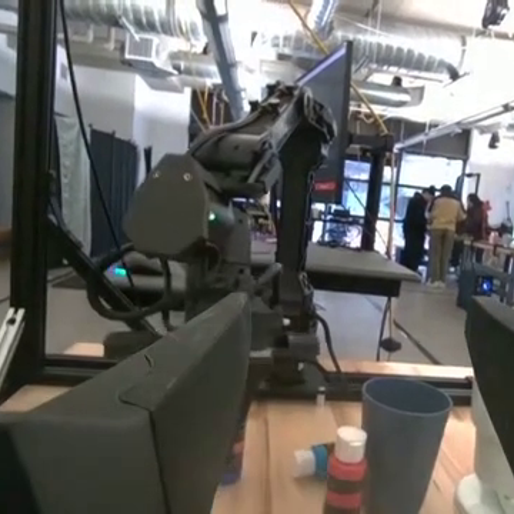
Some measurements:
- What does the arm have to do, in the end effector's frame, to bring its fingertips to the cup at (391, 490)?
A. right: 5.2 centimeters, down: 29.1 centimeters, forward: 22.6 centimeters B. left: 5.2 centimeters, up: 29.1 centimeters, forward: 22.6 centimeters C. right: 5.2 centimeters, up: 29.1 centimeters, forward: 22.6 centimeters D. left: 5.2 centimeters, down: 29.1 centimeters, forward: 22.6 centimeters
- A
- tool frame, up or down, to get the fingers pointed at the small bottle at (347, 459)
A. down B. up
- A
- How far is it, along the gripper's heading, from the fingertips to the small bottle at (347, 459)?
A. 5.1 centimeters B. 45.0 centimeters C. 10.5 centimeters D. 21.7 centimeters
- D
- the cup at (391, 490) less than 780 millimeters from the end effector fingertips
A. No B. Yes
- B
